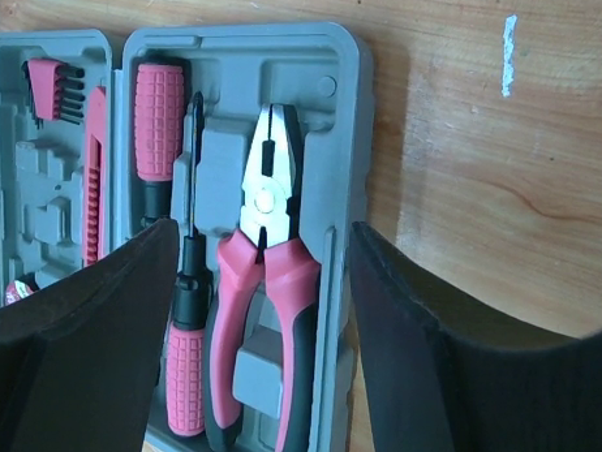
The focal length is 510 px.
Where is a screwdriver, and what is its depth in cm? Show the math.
Location: (193, 284)
Edges: (182, 437), (201, 94)
Apparent size = √((201 - 182)² + (437 - 94)²) = 344 px
Actual size ≈ 15.9 cm
Distance from the camera = focal length · actual size / apparent size = 510 · 15.9 / 344 = 23.6 cm
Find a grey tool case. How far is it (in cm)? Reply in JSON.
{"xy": [312, 67], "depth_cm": 19.6}
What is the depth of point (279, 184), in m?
0.196
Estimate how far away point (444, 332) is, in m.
0.071
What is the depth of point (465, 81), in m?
0.174
